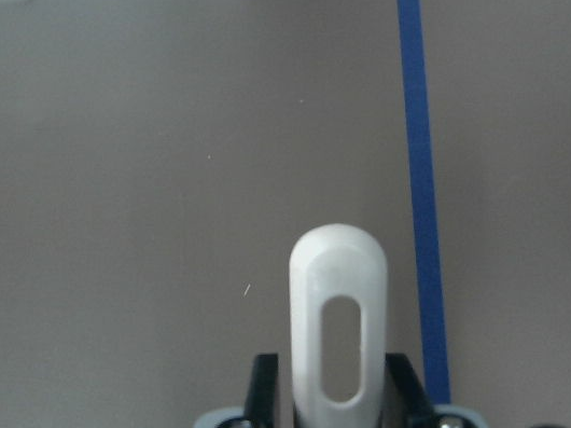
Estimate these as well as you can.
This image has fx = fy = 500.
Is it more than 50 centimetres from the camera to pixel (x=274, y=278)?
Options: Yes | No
No
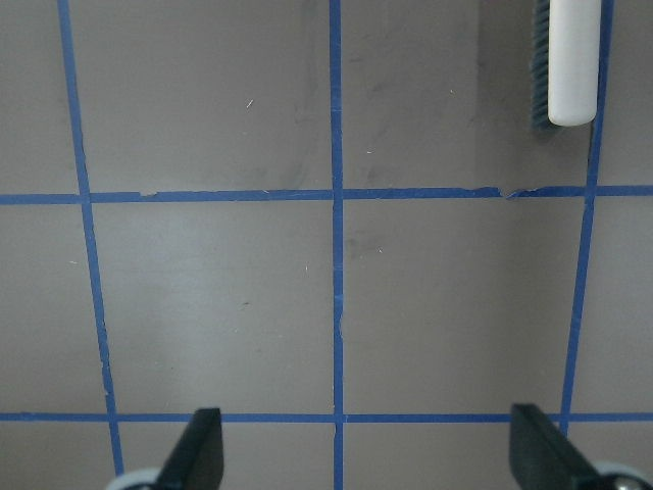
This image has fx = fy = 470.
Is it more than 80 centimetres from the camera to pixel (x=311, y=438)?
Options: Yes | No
No
